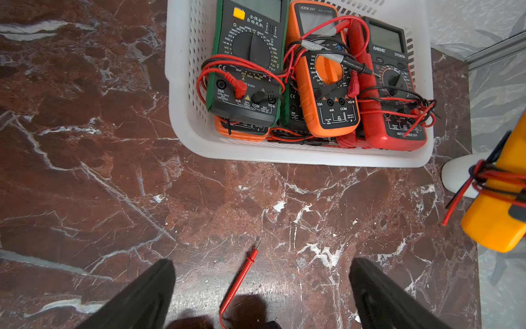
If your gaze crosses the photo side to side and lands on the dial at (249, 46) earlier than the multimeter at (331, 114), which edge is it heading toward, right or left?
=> right
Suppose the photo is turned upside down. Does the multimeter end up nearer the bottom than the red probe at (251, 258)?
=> yes
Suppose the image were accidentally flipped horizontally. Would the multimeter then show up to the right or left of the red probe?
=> left
